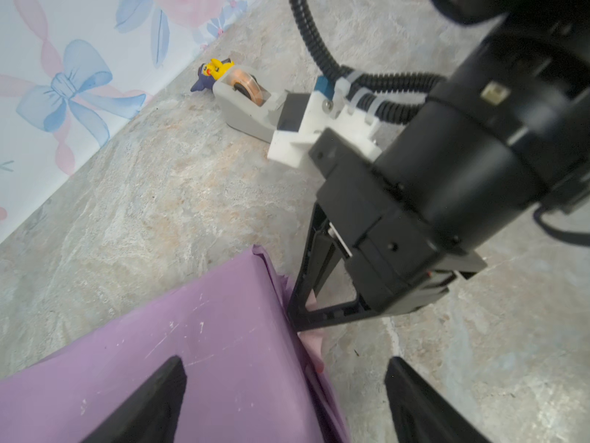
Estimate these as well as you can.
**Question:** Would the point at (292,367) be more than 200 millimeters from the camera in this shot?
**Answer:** no

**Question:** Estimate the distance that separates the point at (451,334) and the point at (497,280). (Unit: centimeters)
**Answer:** 5.4 centimeters

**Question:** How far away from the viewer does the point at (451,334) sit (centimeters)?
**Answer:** 18.2 centimeters

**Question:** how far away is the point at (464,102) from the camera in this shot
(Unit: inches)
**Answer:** 3.7 inches

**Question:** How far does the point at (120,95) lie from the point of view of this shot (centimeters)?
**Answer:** 43.8 centimeters

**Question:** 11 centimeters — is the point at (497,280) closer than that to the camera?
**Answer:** no

